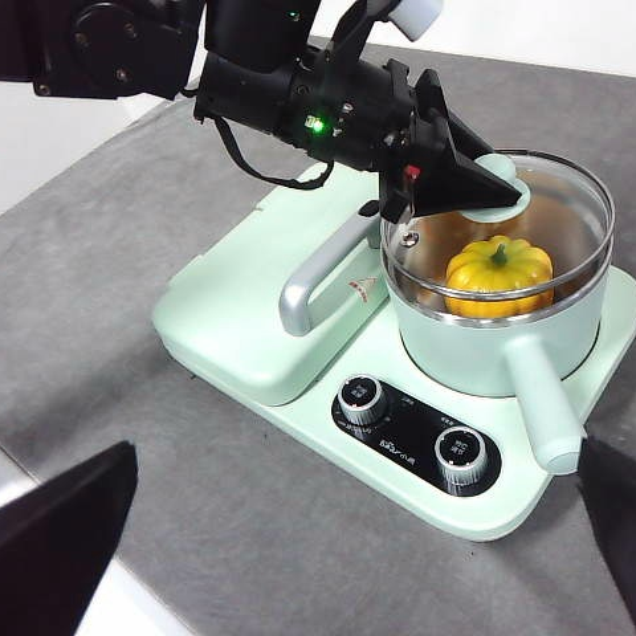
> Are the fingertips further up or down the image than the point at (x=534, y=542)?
up
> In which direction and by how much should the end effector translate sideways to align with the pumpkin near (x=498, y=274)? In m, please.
right by 0.104
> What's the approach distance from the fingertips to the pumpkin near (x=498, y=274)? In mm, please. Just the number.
316
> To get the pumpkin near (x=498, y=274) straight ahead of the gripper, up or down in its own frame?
down
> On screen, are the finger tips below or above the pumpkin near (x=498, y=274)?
below
